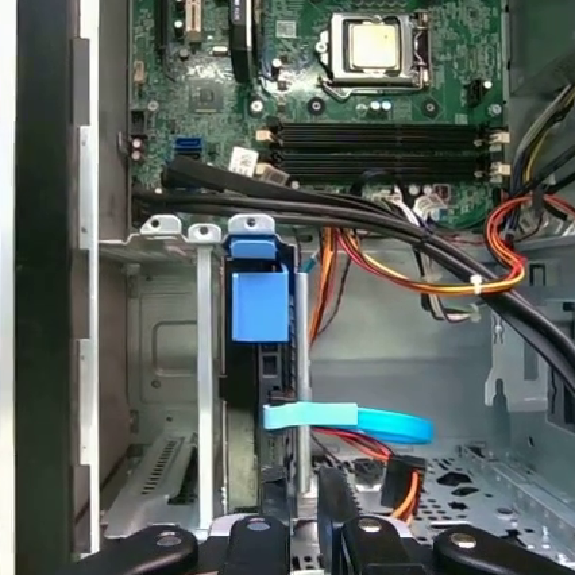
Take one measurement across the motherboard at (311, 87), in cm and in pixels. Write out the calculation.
True size: about 24.5 cm
Endpoints: (130, 87), (504, 87)
Size in pixels = 504 - 130 = 374 px
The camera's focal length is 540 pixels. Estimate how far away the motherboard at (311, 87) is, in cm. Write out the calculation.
Depth = focal length * true size / size in pixels = 540 * 24.5 / 374 = 35.4 cm
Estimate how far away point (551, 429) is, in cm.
30.1
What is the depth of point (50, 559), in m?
0.179
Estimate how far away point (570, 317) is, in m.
0.354
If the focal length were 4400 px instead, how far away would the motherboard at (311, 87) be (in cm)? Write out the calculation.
Depth = focal length * true size / size in pixels = 4400 * 24.5 / 374 = 288.2 cm
